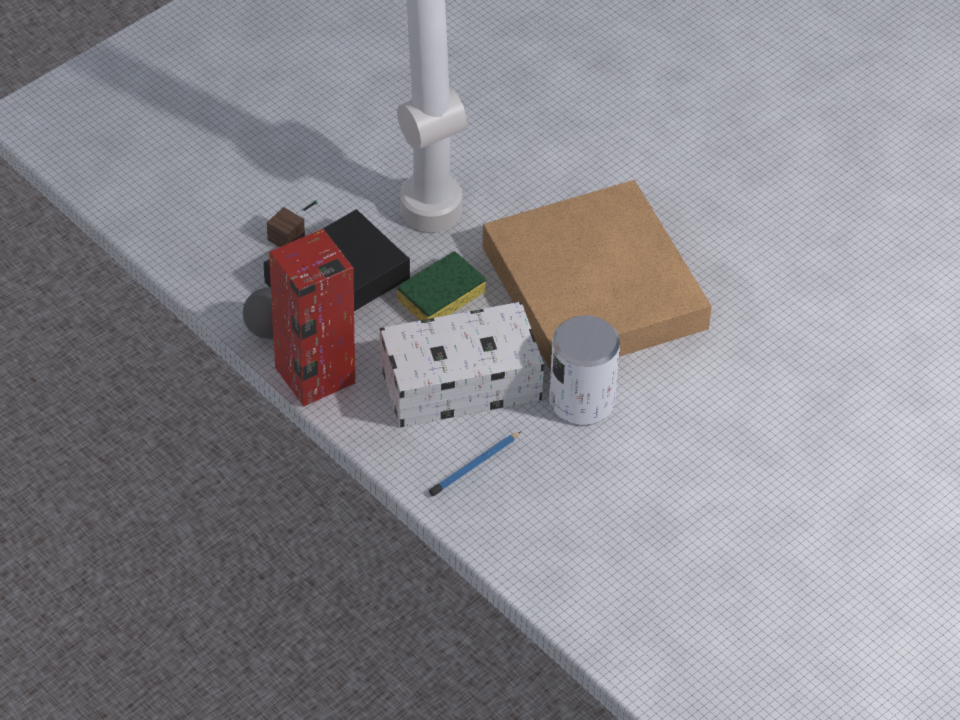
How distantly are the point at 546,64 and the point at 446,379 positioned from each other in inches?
22.82

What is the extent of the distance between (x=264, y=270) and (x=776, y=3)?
0.79 meters

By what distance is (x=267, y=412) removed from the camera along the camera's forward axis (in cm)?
431.2

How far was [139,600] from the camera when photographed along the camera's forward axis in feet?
13.43

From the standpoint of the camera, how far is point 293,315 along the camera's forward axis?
3.21 m

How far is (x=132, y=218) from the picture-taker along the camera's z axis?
349.0cm

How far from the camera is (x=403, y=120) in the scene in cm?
338.3

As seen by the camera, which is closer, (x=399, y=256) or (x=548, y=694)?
(x=399, y=256)

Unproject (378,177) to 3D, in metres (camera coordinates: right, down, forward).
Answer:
(-0.122, -0.219, 3.540)

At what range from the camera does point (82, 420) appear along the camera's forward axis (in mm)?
4295

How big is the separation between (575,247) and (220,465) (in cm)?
100.1

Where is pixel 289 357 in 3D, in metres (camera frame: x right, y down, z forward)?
(-0.212, -0.003, 3.283)

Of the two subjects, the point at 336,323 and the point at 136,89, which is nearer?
the point at 336,323

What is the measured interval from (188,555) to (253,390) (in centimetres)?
31.0

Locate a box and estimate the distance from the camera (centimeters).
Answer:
(597,269), 339.6 centimeters

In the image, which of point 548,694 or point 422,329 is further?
point 548,694

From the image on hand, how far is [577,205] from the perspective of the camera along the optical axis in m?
3.46

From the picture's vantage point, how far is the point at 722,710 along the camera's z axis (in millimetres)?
3063
